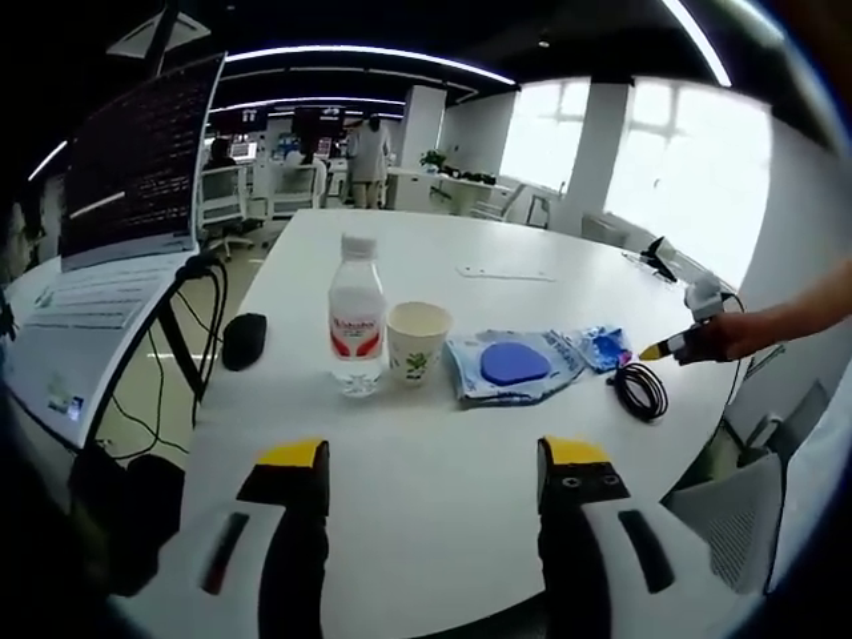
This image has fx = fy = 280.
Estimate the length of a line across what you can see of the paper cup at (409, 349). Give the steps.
Actual size ≈ 9.7 cm
Edge pixels: (399, 381), (425, 302)
Size in the image = √((425 − 399)² + (381 − 302)²) = 83 px
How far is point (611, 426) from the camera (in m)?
0.31
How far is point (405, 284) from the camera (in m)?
0.55
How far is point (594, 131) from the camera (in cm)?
233.8
